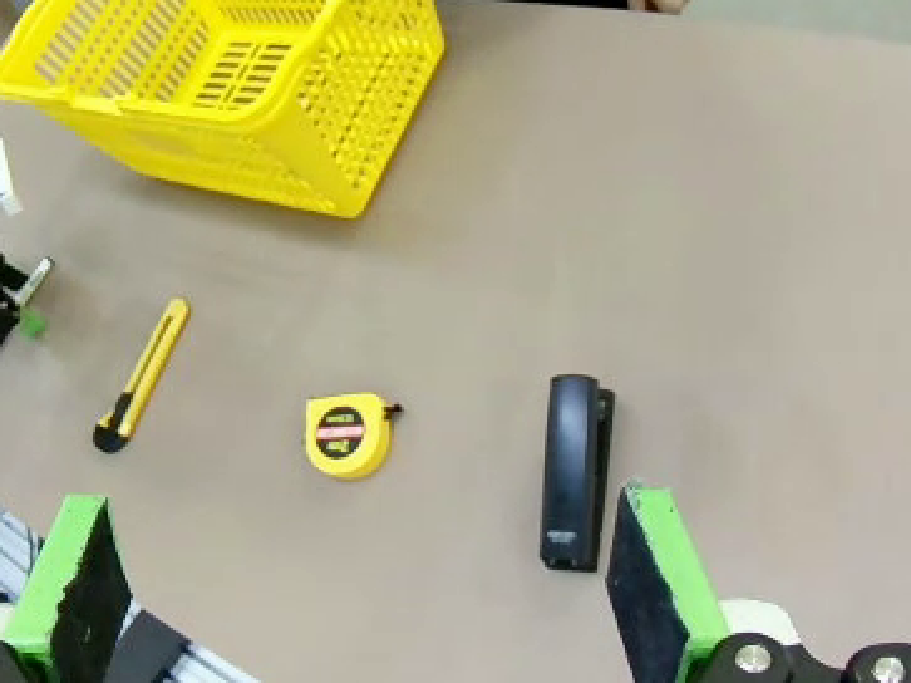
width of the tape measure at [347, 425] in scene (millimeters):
60
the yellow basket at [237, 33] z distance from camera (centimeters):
93.0
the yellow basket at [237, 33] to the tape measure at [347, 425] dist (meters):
0.472
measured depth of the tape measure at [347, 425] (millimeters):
627
